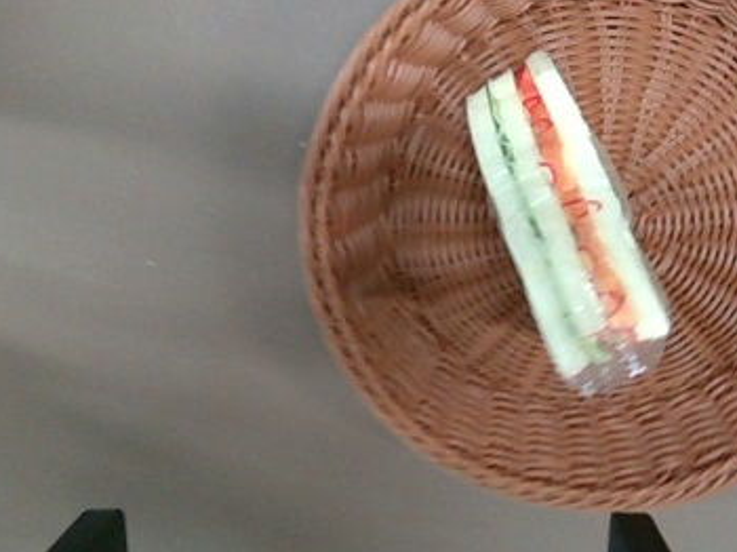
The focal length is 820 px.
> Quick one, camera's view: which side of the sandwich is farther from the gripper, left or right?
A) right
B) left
A) right
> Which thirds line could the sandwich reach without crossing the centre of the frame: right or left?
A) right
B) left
A) right
